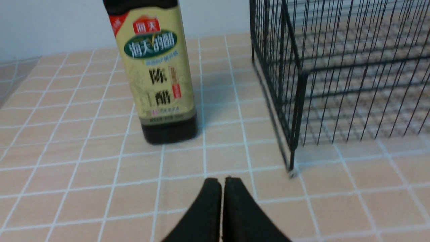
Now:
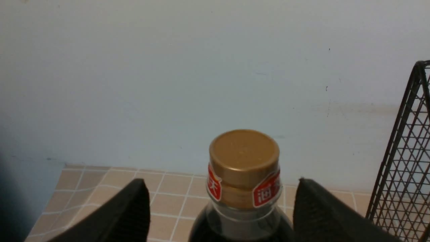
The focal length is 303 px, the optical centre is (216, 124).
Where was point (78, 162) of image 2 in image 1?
[9, 58]
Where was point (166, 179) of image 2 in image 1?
[97, 54]
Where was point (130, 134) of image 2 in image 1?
[52, 15]
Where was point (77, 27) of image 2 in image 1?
out of view
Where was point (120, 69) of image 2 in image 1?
out of view
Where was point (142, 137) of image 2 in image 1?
[63, 15]
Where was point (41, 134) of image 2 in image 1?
out of view
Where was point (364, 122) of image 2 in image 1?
out of view
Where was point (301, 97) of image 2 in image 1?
out of view
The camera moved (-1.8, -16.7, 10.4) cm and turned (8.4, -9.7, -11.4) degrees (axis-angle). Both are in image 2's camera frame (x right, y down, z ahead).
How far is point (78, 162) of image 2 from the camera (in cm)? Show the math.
In image 1: (9, 58)
Lens distortion: small
Without the rotation = (9, 58) rotated by (-8.4, 9.7, 11.4) degrees = (92, 77)
Parallax in y = 77 - 162 = -85 px
Pixels from centre = 77 - 124 = -47 px
Depth = (focal length * move down - pixels from centre * move ahead) / parallax = (303 * (-16.7) - (-47) * 10.4) / (-85) = (-5060.1 - (-488.8)) / (-85) = -4571.3 / (-85) = 53.8 cm
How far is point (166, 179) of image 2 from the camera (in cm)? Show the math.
In image 1: (97, 54)
Lens distortion: small
Without the rotation = (97, 54) rotated by (-8.4, 9.7, 11.4) degrees = (166, 86)
Parallax in y = 86 - 179 = -93 px
Pixels from centre = 86 - 124 = -38 px
Depth = (focal length * move down - pixels from centre * move ahead) / parallax = (303 * (-16.7) - (-38) * 10.4) / (-93) = (-5060.1 - (-395.2)) / (-93) = -4664.9 / (-93) = 50.2 cm
